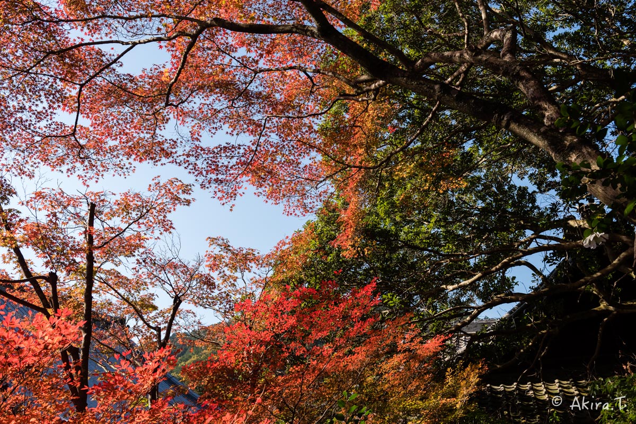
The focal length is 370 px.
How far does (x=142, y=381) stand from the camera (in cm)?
346

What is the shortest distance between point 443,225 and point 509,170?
2.17 meters

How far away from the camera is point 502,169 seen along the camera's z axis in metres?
9.55

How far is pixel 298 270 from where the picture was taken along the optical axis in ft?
37.7

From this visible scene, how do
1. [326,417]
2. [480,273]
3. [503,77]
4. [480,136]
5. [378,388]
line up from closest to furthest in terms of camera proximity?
1. [503,77]
2. [326,417]
3. [378,388]
4. [480,273]
5. [480,136]

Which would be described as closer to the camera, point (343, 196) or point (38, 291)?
point (38, 291)

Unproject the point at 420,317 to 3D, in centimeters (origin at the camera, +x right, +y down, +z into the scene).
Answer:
(261, 270, 936)

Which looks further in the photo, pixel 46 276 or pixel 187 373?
pixel 46 276

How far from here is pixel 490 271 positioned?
7.64 metres

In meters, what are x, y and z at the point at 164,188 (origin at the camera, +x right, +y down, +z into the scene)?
(-3.85, -0.60, 9.20)

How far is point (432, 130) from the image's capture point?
9.02m

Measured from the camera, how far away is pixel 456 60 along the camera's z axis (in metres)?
4.50

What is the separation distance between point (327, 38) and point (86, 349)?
6.27 metres

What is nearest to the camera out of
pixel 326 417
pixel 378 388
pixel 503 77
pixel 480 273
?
pixel 503 77

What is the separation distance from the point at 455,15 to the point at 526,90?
5.46m

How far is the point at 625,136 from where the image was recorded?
2156 mm

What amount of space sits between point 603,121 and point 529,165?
11.9 ft

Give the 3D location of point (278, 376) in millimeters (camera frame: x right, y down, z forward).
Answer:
(-621, 2594, 5789)

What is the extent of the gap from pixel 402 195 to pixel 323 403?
5.56 meters

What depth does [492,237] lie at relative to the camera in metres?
8.99

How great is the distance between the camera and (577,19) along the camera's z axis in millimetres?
7305

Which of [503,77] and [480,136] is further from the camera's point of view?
[480,136]

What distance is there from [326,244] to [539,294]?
6.04m
